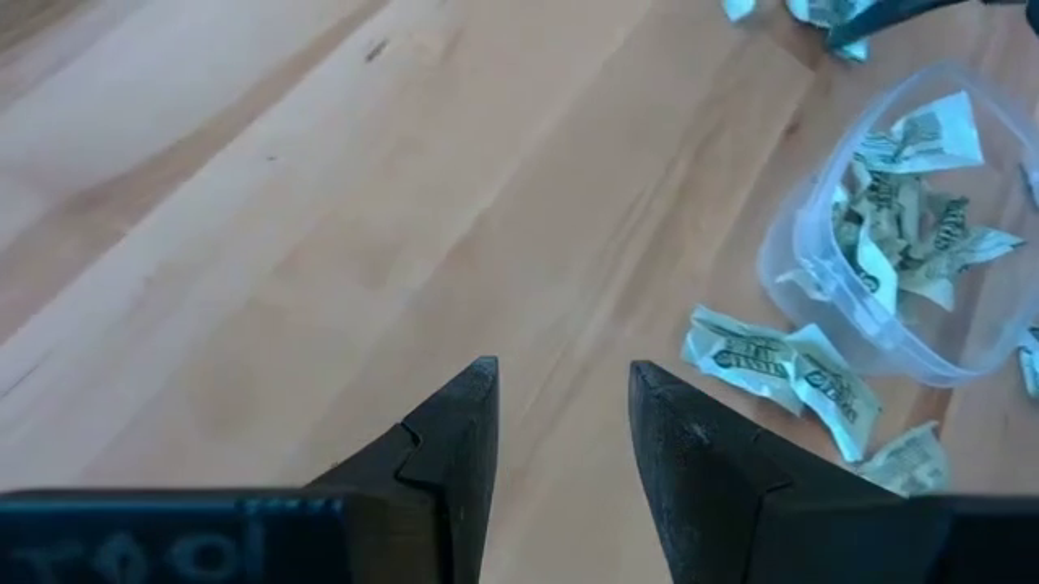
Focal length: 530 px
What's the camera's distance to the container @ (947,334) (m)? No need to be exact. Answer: 0.25 m
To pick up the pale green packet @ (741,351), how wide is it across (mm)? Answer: 26 mm
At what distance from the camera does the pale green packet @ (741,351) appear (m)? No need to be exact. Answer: 0.21 m
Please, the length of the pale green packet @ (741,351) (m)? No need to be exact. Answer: 0.05 m
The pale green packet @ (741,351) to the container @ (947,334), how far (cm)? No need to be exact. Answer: 12 cm
